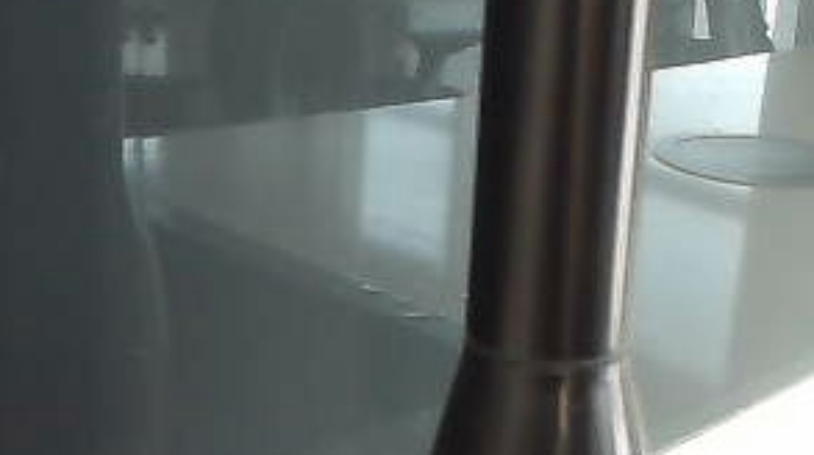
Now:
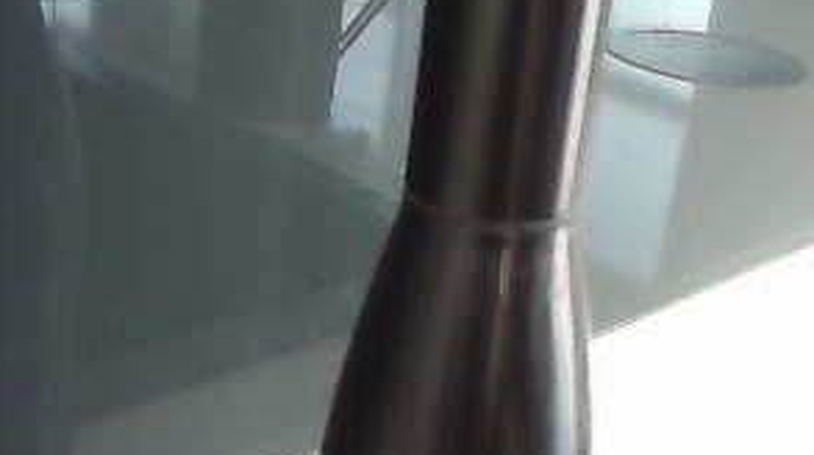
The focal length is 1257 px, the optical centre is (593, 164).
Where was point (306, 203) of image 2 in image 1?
[377, 346]
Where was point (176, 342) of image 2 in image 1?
out of view
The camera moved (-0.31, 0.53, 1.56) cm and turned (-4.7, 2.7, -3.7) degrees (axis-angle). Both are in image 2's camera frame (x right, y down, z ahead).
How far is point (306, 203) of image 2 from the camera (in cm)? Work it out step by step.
Match in image 1: (377, 346)
Lens distortion: small
Corrected for the turn = (377, 346) rotated by (4.7, -2.7, 3.7) degrees = (309, 227)
Disparity in y = 227 - 203 = 24 px
Pixels from centre = 227 - 164 = 63 px
Depth = (focal length × move down - pixels from centre × move ahead) / disparity = (1257 × 0.53 - 63 × 1.56) / 24 = (666.21 - 98.28) / 24 = 567.93 / 24 = 23.7 cm
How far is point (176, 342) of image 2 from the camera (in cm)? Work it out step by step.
Match in image 1: out of view, so can't triangulate
Depth ≈ 22.8 cm
